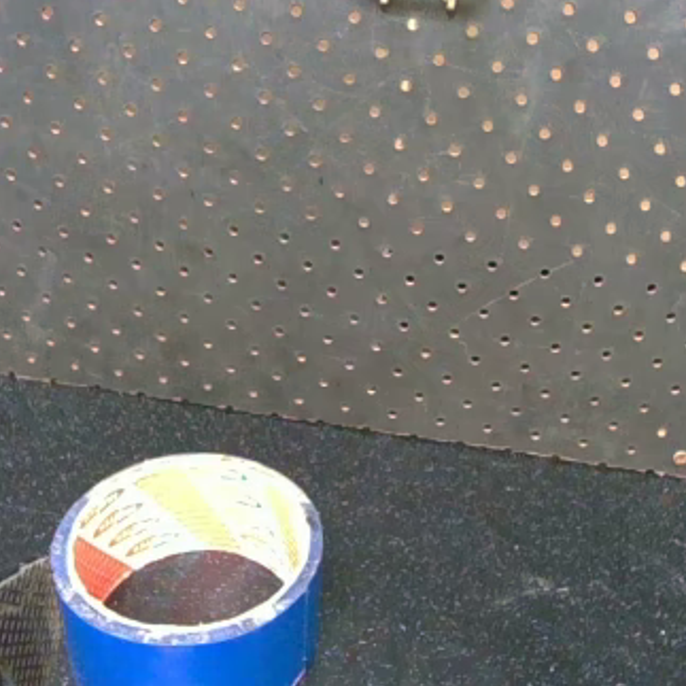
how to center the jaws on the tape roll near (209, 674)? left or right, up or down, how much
left: 5.7 centimetres, down: 11.6 centimetres
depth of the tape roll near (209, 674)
about 21.5 centimetres
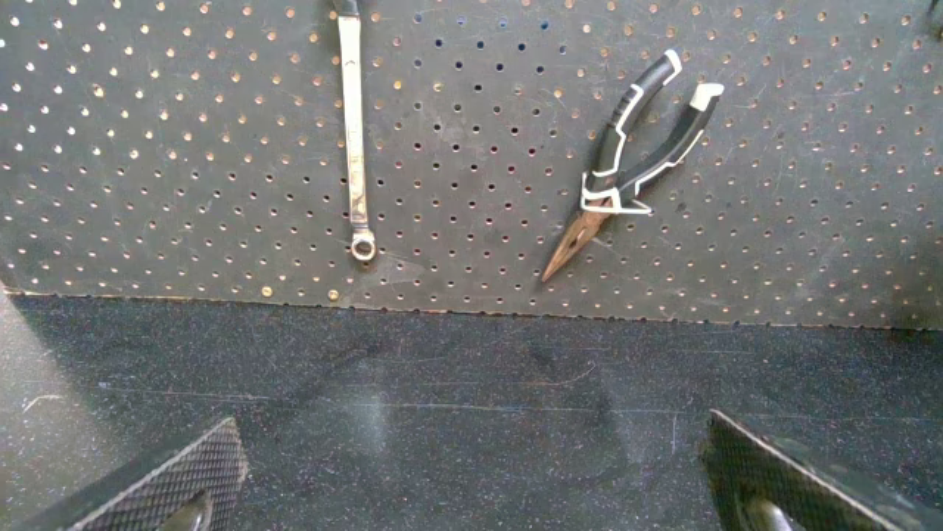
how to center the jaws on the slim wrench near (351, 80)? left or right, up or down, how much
left: 8.4 centimetres, up: 4.5 centimetres
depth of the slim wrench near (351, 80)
about 29.6 centimetres
